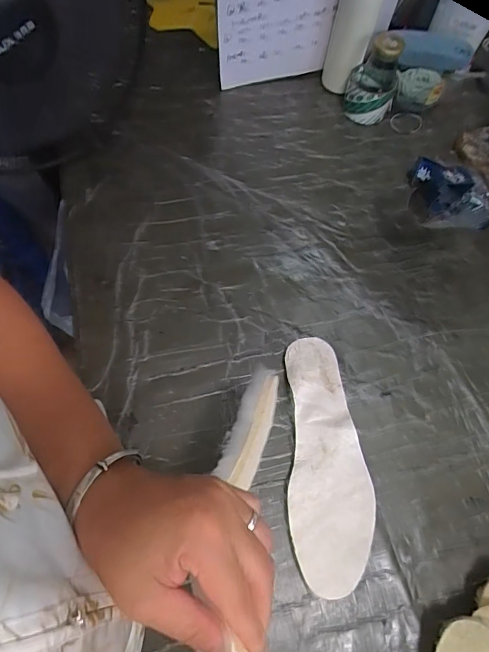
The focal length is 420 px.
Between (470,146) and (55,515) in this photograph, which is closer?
(55,515)

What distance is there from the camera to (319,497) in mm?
469

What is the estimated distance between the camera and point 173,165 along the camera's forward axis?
68.2 centimetres

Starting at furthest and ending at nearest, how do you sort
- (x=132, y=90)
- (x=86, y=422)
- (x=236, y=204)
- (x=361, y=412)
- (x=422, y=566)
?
(x=132, y=90)
(x=236, y=204)
(x=361, y=412)
(x=422, y=566)
(x=86, y=422)

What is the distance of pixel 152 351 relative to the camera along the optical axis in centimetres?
54.6

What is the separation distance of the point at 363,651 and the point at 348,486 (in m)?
0.155

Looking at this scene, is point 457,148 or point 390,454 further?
point 457,148

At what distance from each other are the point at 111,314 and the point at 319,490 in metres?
0.344

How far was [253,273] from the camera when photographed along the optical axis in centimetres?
60.5

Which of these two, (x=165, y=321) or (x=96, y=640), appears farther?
(x=165, y=321)

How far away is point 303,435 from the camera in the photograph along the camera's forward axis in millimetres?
500

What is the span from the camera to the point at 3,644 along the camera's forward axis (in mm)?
167

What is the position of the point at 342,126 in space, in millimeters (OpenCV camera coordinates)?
(173, -354, 743)

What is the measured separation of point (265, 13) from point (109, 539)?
0.753 meters

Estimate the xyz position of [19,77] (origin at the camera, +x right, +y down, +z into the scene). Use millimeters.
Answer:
(-278, -307, 517)

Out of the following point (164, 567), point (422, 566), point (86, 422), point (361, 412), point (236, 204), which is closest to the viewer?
point (164, 567)

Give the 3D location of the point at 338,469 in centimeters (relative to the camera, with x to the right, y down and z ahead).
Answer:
(10.8, 16.5, 48.2)

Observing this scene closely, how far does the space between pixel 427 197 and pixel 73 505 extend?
1.629 ft

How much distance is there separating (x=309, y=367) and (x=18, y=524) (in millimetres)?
390

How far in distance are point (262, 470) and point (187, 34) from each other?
825 mm

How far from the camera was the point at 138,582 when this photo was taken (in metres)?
0.214

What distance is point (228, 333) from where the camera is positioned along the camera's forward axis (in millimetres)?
561

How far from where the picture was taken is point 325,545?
44.9 centimetres
